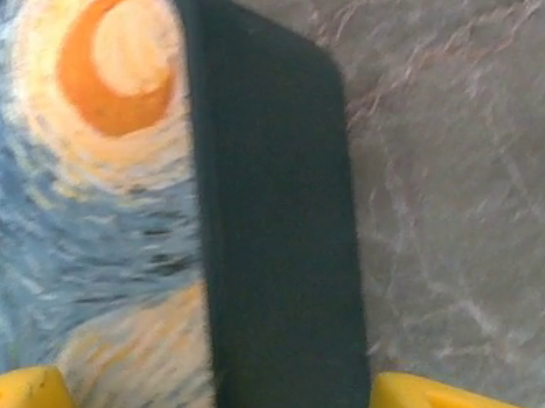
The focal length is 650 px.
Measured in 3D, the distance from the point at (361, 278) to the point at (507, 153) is 4 cm.
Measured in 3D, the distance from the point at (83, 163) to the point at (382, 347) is 9 cm.
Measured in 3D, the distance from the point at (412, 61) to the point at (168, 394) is 9 cm.
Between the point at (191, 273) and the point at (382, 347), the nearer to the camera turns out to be the point at (191, 273).
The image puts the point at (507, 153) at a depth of 14 cm.
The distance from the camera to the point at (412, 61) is 14 cm.
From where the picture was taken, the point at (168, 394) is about 8 cm away.
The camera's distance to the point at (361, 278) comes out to 15 cm.
